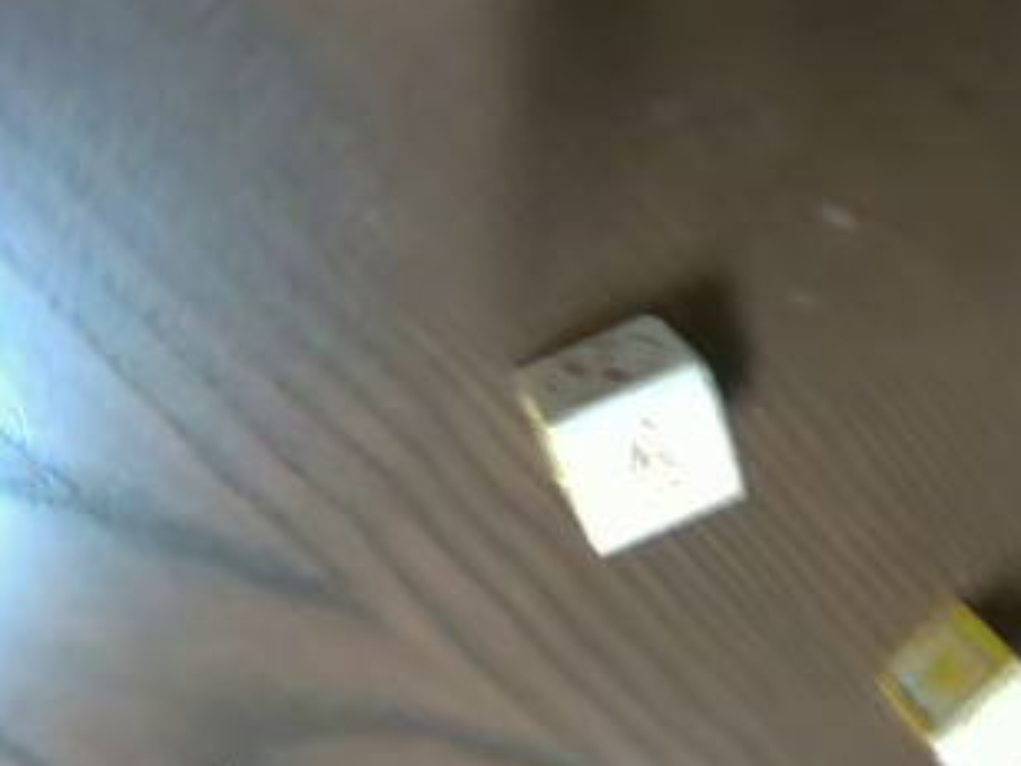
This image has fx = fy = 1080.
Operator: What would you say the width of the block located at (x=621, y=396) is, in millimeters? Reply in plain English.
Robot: About 32 mm.
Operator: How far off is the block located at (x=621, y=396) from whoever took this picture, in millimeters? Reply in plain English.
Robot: I'd estimate 188 mm.
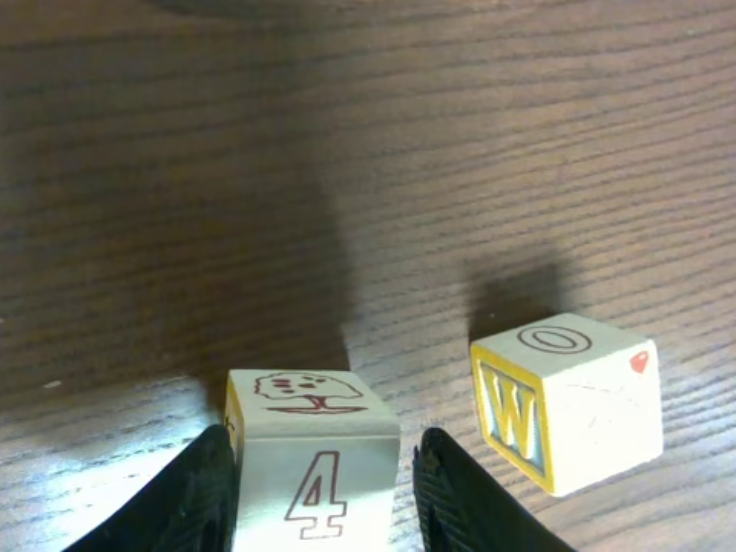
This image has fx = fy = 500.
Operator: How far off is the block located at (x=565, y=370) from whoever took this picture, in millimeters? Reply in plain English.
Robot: I'd estimate 105 mm.
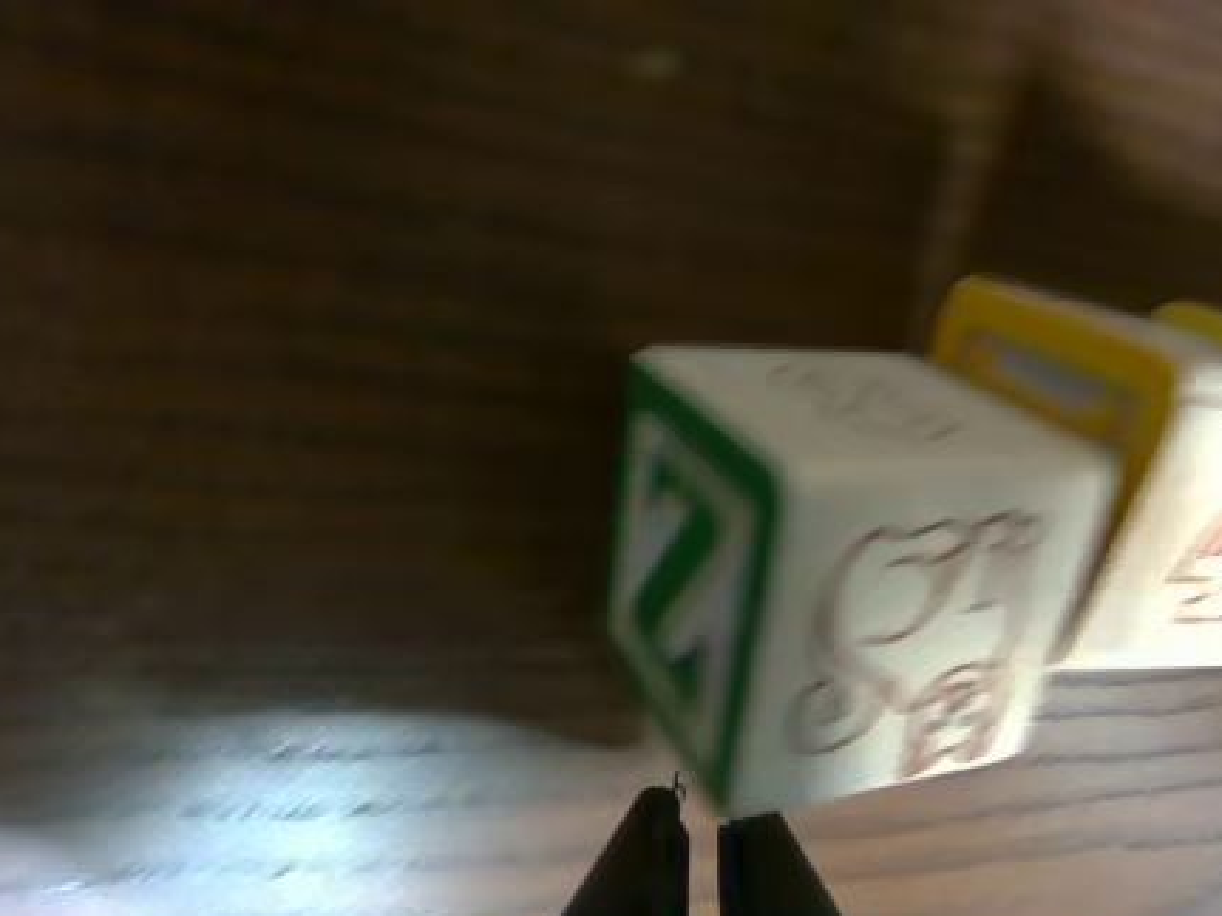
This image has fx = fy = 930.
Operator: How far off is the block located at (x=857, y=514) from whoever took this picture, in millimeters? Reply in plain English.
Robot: I'd estimate 61 mm.
